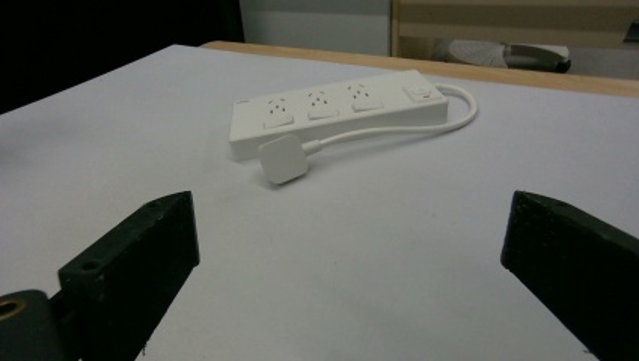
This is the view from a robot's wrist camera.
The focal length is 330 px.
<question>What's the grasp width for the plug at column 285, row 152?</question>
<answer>3.7 centimeters</answer>
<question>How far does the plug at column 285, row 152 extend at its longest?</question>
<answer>5.3 centimeters</answer>
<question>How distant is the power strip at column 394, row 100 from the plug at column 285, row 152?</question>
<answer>12.9 centimeters</answer>
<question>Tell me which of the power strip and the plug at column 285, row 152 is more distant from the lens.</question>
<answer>The power strip</answer>
